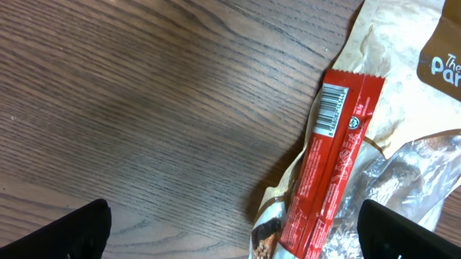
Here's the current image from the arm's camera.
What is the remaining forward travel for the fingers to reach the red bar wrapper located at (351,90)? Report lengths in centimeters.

I'd say 6.9 cm.

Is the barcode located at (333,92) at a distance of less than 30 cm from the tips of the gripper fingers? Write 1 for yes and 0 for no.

1

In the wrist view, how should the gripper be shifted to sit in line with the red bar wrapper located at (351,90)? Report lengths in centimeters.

Slide 7.5 cm right and 3.1 cm up.

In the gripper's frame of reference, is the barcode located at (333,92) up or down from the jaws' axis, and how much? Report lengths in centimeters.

The gripper should go 2.8 cm up.

